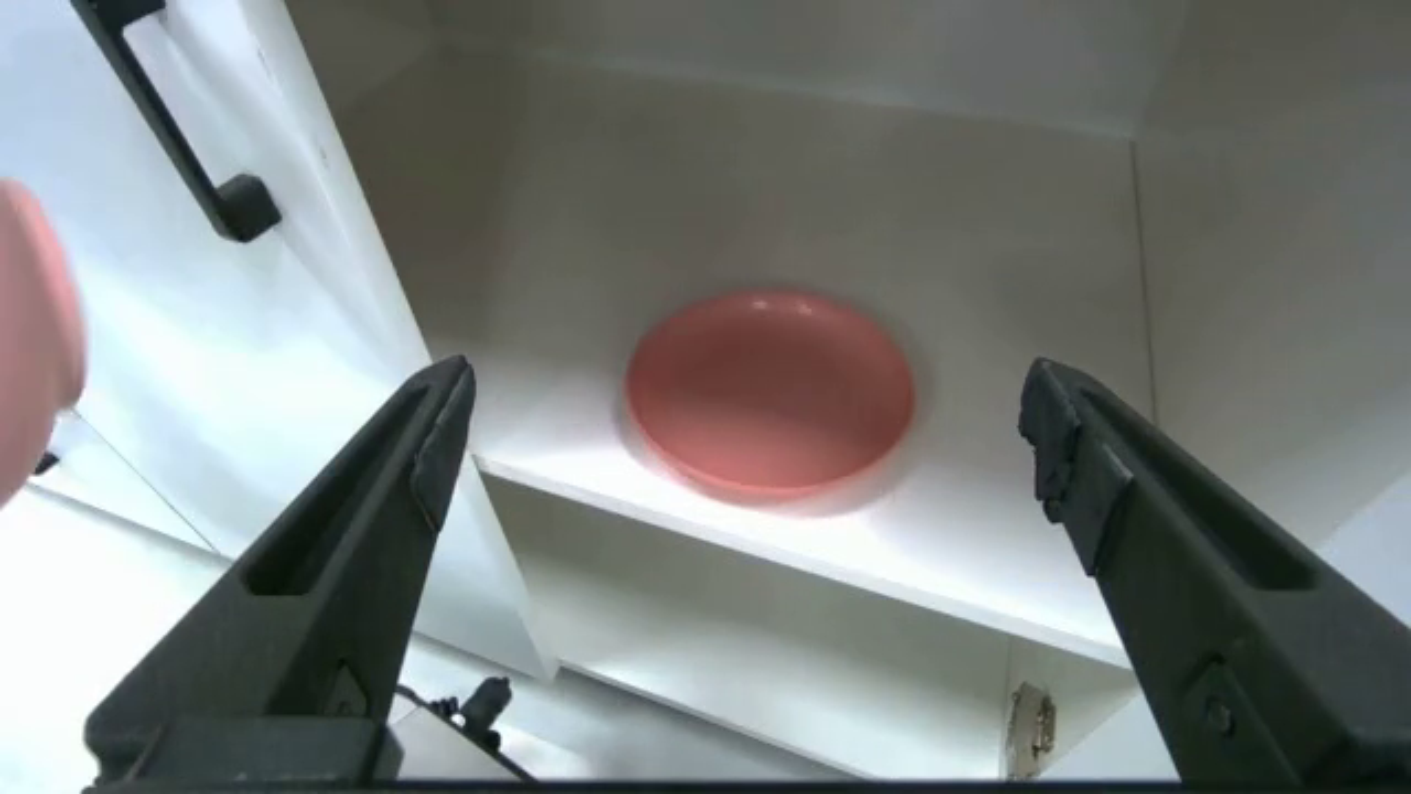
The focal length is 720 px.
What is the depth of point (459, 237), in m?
0.55
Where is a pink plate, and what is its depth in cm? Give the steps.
Pixel: (772, 395)
Edges: (627, 394), (913, 394)
Size in the image = 913 - 627 = 286 px
True size ≈ 15.6 cm
Depth = focal length * true size / size in the image = 720 * 15.6 / 286 = 39.3 cm
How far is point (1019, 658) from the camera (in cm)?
52.9
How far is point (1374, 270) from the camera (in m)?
0.23
